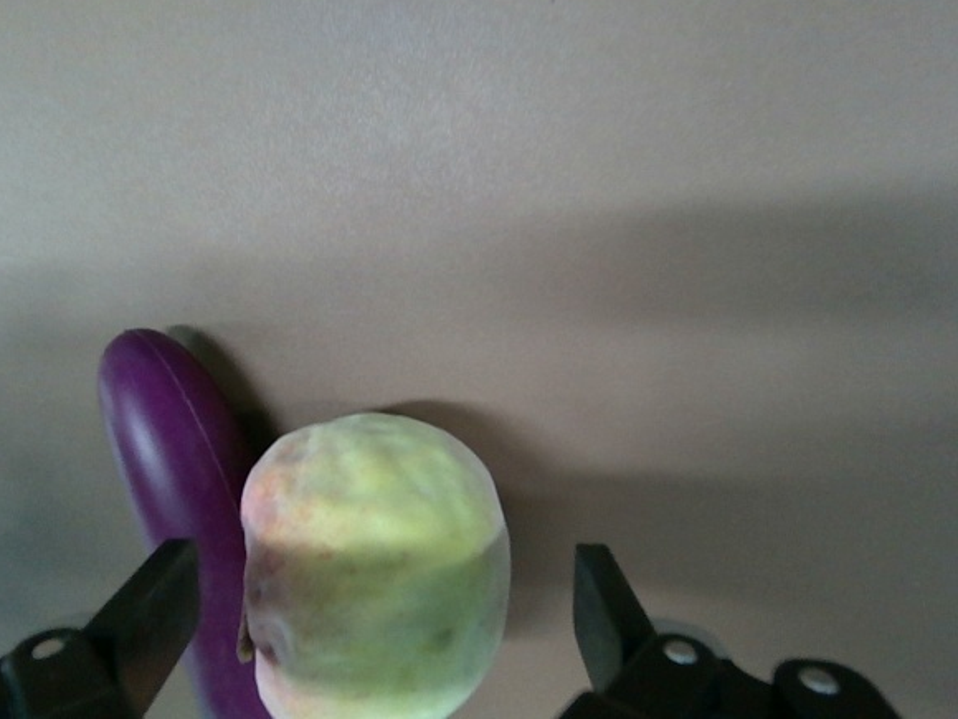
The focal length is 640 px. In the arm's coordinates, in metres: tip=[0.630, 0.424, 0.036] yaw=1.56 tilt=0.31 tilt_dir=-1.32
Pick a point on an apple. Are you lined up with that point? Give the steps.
Apple: pixel (375, 577)
Spot straight below the gripper: (391, 557)
Error right in the picture ≈ 0.007 m, ignoring height (the point only appears left of the landing spot because of the viewpoint)
Error up in the picture ≈ 0.013 m, ignoring height (the point only appears below the landing spot because of the viewpoint)
Picture right, in the arm's axes = (cos(yaw), sin(yaw)) = (cos(1.56), sin(1.56)) = (0.011, 1.000)
Picture up, in the arm's axes = (-sin(yaw), cos(yaw)) = (-1.000, 0.011)
Move = error right · picture right + error up · picture up = 0.007 · (0.011, 1.000) + 0.013 · (-1.000, 0.011) = (-0.013, 0.007) m
Goal = tip + move = (0.630, 0.424) + (-0.013, 0.007) = (0.617, 0.431) m
Length of the move = √((-0.013)² + 0.007²) = 0.015 m
Lined up (within 0.02 m)? 0.015 < 0.02, so yes
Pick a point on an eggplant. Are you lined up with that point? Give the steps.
Eggplant: pixel (185, 455)
Spot straight below the gripper: (391, 557)
Error right in the picture ≈ -0.064 m
Error up in the picture ≈ 0.019 m
Picture right, in the arm's axes = (cos(yaw), sin(yaw)) = (cos(1.56), sin(1.56)) = (0.011, 1.000)
Picture up, in the arm's axes = (-sin(yaw), cos(yaw)) = (-1.000, 0.011)
Move = error right · picture right + error up · picture up = -0.064 · (0.011, 1.000) + 0.019 · (-1.000, 0.011) = (-0.020, -0.064) m
Goal = tip + move = (0.630, 0.424) + (-0.020, -0.064) = (0.610, 0.360) m
Length of the move = √((-0.020)² + (-0.064)²) = 0.067 m
Lined up (within 0.02 m)? 0.067 ≥ 0.02, so no
